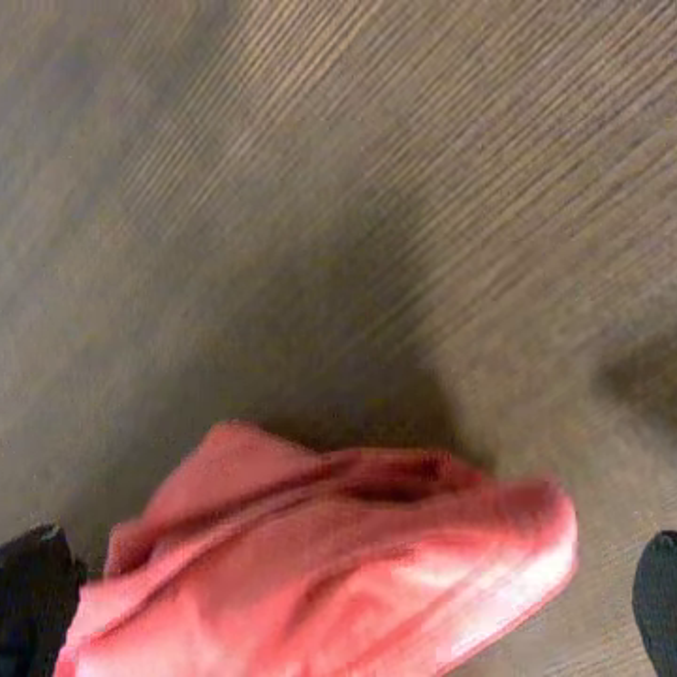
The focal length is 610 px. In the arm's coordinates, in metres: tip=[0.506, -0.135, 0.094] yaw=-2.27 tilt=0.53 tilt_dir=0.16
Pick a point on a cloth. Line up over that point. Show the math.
Cloth: at (354, 561)
Spot straight below the gripper: (491, 424)
Gap right in the image ≈ -0.017 m
Gap up in the image ≈ -0.020 m
Image right, in the arm's axes = (cos(yaw), sin(yaw)) = (cos(-2.27), sin(-2.27)) = (-0.644, -0.765)
Image up, in the arm's axes = (-sin(yaw), cos(yaw)) = (0.765, -0.644)
Move = gap right · image right + gap up · image up = -0.017 · (-0.644, -0.765) + (-0.020) · (0.765, -0.644) = (-0.004, 0.026) m
Goal = tip + move = (0.506, -0.135) + (-0.004, 0.026) = (0.502, -0.109) m
Length of the move = √((-0.004)² + 0.026²) = 0.026 m
Lined up already (within 0.02 m)? 0.026 ≥ 0.02, so no
